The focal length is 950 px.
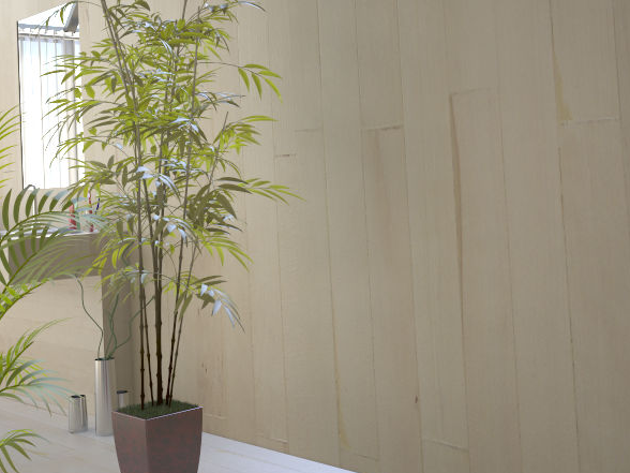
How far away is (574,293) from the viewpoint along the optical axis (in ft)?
8.08

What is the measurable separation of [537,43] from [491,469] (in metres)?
1.19

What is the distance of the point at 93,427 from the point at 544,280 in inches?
85.2

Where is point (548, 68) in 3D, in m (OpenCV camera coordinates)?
(0.62, -0.44, 2.46)

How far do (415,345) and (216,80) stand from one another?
1.32 metres

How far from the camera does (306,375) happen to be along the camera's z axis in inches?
129

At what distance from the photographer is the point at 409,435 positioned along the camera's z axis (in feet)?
9.66

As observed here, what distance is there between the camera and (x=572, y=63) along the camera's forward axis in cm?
241

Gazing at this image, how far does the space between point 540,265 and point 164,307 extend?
73.2 inches

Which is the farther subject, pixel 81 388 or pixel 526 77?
pixel 81 388

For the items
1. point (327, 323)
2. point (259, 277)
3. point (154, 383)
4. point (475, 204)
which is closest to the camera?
point (475, 204)

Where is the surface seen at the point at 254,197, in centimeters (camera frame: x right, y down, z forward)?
(-22, -14, 344)

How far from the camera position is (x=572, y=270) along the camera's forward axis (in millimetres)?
2461

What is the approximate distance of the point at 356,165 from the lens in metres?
3.03

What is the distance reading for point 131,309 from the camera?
13.5ft

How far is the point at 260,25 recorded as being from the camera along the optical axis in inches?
132

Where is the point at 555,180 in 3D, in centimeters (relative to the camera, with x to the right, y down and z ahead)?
(63, -15, 248)

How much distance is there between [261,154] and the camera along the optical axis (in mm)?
3388

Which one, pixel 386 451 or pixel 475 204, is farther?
pixel 386 451

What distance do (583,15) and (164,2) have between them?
6.46 feet

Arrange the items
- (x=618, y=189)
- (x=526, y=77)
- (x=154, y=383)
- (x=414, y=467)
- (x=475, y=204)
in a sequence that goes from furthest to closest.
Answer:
(x=154, y=383), (x=414, y=467), (x=475, y=204), (x=526, y=77), (x=618, y=189)

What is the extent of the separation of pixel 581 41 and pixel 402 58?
63 cm

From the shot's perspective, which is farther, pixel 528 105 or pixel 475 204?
pixel 475 204
